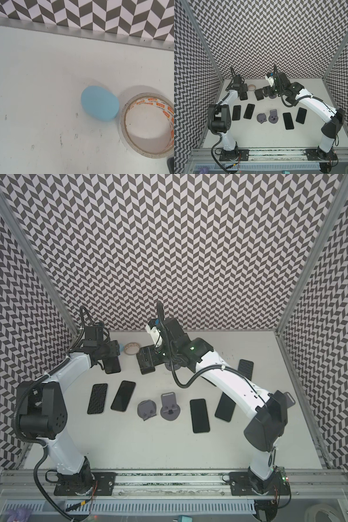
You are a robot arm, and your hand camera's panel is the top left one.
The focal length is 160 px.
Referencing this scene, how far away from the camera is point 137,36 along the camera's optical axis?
1.122 feet

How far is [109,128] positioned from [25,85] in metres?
0.158

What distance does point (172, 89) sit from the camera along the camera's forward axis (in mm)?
267

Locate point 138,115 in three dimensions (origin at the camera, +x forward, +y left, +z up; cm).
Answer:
(24.8, -8.5, -4.5)

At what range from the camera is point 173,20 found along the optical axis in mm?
295

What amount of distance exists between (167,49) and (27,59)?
0.898 feet

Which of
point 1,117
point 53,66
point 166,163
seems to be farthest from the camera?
point 53,66

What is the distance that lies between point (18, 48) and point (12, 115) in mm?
124

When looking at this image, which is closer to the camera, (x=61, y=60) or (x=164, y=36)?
(x=61, y=60)

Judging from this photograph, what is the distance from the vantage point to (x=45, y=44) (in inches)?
12.70

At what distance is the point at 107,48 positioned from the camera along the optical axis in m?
0.313

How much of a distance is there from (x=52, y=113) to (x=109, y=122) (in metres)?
0.093

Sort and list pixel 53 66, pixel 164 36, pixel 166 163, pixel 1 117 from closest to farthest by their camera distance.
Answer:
pixel 166 163 < pixel 1 117 < pixel 53 66 < pixel 164 36

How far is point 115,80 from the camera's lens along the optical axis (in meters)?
0.280

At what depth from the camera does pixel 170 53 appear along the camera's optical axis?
0.303 meters

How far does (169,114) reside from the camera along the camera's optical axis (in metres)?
0.235

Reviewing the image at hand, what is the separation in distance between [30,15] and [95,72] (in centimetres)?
18.5

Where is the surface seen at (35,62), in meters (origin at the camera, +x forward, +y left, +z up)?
(0.304, 0.090, 0.038)

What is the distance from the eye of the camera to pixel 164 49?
0.323 meters

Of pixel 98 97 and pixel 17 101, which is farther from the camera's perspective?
pixel 17 101

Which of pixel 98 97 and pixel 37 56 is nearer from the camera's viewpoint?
pixel 98 97

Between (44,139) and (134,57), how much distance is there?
211mm

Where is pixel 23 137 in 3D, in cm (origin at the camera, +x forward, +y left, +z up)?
(24.4, 9.4, -7.3)
